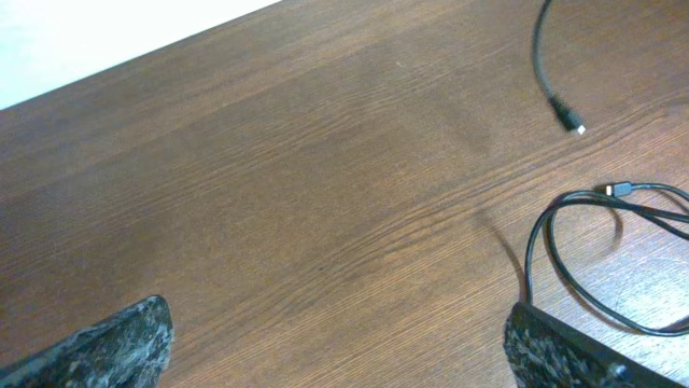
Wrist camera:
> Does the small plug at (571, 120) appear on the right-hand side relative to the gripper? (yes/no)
Yes.
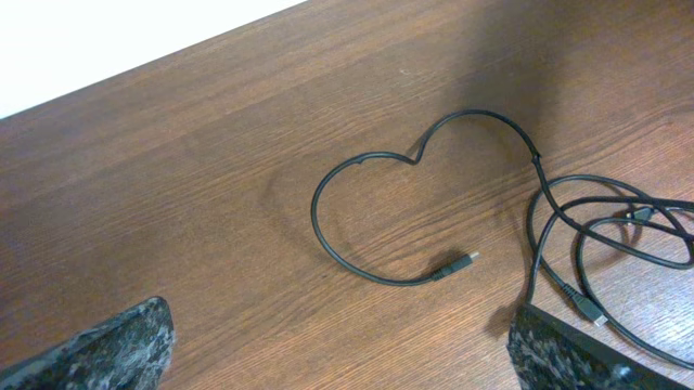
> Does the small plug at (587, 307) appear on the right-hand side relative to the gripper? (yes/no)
Yes.
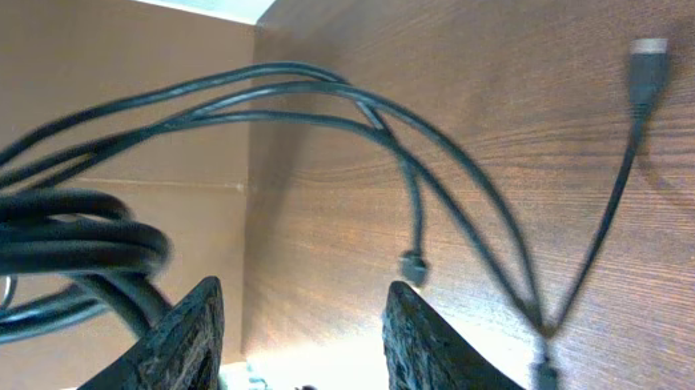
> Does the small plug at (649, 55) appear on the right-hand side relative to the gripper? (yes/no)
Yes.
